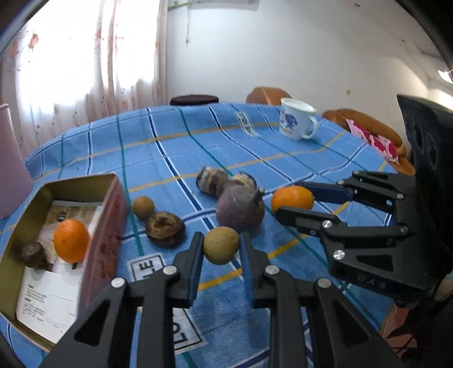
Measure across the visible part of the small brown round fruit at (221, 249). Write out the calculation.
Actual size ≈ 2.5 cm
Edges: (221, 226), (221, 265)
Apparent size = 265 - 226 = 39 px
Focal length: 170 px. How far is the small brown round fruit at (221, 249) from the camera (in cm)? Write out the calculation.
Depth = focal length * actual size / apparent size = 170 * 2.5 / 39 = 10.9 cm
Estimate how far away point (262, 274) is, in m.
0.076
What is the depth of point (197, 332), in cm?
9.8
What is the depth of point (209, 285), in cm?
13.2
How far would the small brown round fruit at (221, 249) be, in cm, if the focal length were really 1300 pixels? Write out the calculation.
Depth = focal length * actual size / apparent size = 1300 * 2.5 / 39 = 83.3 cm
